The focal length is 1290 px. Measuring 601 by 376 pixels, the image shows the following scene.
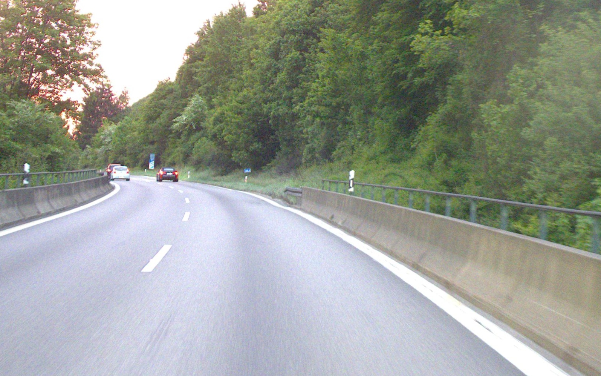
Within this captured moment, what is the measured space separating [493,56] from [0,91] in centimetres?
3499

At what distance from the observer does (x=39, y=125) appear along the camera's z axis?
78.7 metres

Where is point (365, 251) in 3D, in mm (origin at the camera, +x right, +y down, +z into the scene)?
(1166, 1126, 23199)

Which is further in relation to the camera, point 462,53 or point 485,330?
point 462,53

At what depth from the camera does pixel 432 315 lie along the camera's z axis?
44.5 ft

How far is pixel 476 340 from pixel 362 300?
3454 mm

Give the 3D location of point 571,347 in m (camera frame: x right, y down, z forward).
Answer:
(2.21, 1.29, 10.57)

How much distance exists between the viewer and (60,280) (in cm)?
1691

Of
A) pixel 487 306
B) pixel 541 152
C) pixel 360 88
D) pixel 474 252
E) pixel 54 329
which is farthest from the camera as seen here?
pixel 360 88

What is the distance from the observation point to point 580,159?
118ft

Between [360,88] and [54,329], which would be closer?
[54,329]

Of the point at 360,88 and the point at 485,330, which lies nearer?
the point at 485,330

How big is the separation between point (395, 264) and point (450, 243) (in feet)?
4.56

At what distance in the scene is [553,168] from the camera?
3687 cm

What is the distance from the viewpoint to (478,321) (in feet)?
42.6

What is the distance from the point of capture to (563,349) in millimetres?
10740

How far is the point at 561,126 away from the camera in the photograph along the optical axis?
126ft

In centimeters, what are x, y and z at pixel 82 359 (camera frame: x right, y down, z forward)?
(-174, 136, 1029)

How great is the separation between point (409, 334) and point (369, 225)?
688 inches

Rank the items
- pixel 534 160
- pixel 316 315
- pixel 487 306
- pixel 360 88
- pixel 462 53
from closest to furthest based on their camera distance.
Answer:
pixel 316 315 < pixel 487 306 < pixel 534 160 < pixel 462 53 < pixel 360 88

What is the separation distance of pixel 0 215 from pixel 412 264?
487 inches

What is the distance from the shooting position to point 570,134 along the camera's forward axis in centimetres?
3784

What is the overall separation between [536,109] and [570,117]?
4276mm
